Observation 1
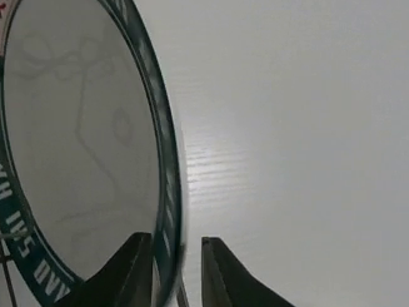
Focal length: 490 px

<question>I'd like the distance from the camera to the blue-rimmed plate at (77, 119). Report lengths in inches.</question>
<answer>7.7 inches.</answer>
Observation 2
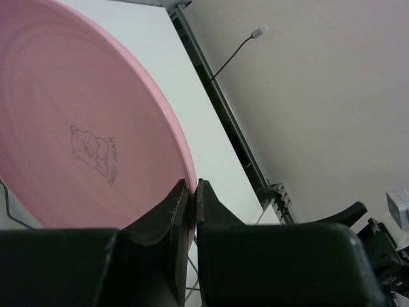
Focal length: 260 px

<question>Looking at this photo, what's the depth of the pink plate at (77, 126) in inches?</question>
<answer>6.7 inches.</answer>
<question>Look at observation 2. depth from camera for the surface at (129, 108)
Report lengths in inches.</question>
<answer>5.7 inches.</answer>
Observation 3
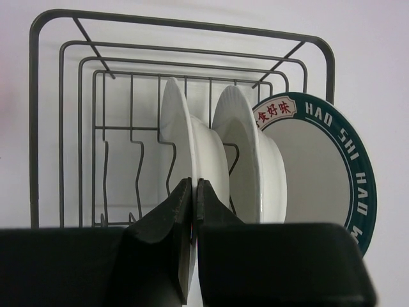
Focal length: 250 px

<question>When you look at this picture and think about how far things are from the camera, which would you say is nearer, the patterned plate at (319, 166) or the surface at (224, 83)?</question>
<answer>The patterned plate at (319, 166).</answer>
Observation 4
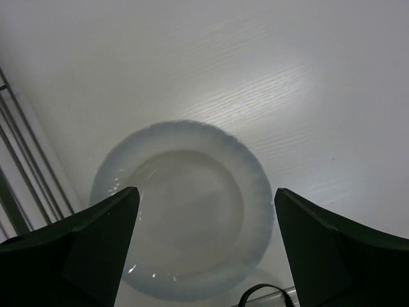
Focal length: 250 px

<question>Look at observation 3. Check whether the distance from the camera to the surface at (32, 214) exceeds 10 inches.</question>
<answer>No.</answer>
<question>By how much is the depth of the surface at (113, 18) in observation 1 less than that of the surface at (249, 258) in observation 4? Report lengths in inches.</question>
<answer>4.7 inches.</answer>
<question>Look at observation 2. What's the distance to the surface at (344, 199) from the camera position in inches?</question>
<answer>34.4 inches.</answer>
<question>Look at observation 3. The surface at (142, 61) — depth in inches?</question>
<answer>11.5 inches.</answer>
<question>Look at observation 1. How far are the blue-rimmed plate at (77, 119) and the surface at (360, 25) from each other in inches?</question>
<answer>11.2 inches.</answer>
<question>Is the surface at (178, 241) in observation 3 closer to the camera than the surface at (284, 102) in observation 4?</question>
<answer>Yes.</answer>
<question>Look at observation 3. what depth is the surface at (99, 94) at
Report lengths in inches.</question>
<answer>11.6 inches.</answer>
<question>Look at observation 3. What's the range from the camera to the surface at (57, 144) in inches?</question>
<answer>11.4 inches.</answer>
